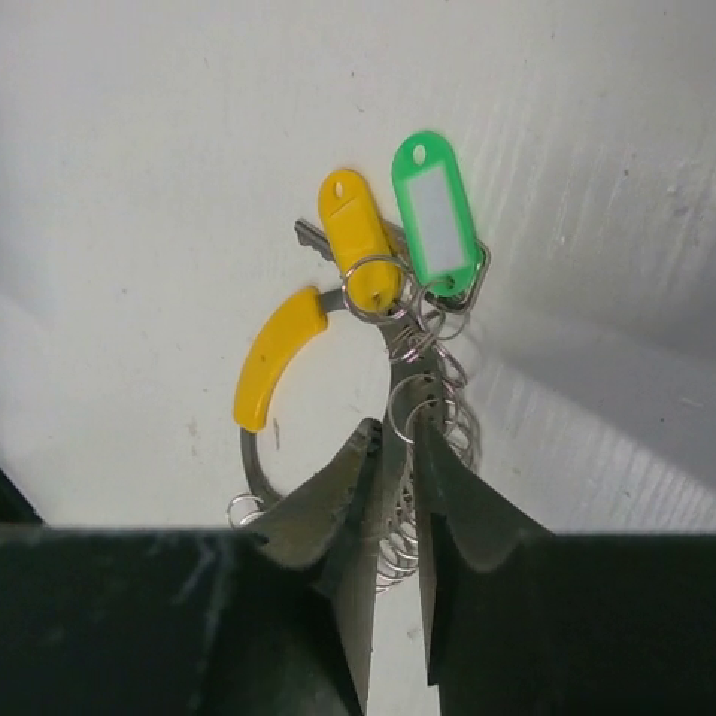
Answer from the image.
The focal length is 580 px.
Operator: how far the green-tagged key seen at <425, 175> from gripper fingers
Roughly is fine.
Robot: 3 in
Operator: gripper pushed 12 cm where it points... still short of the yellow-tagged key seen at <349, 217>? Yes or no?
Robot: No
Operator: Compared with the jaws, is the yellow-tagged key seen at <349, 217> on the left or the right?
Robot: Left
